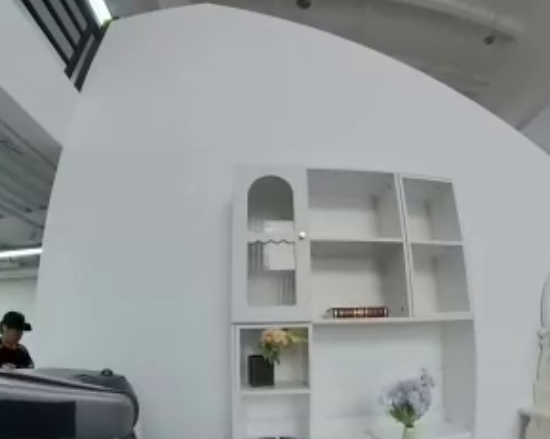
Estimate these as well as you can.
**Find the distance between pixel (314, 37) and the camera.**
Roughly 201.9 centimeters.

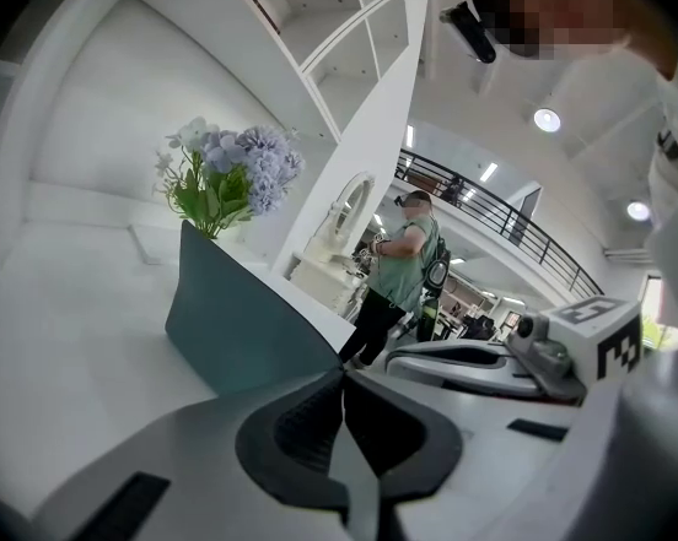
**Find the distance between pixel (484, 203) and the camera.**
Roughly 371.4 centimeters.

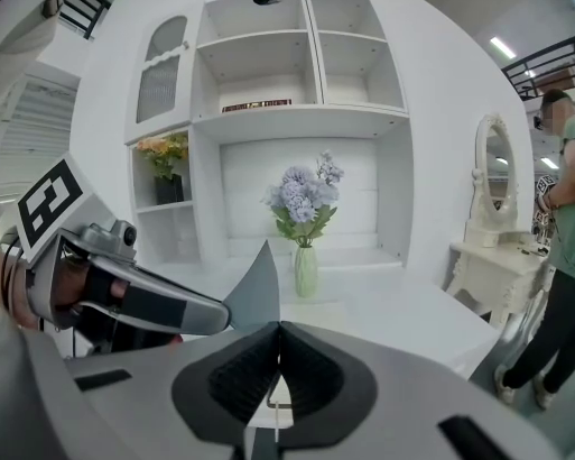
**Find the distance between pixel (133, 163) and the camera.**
Roughly 47.3 centimeters.

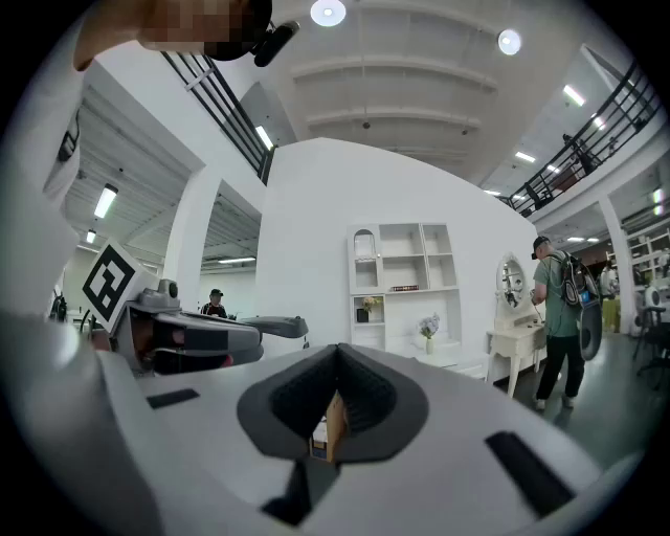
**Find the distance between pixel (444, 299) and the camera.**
Roughly 145.5 centimeters.

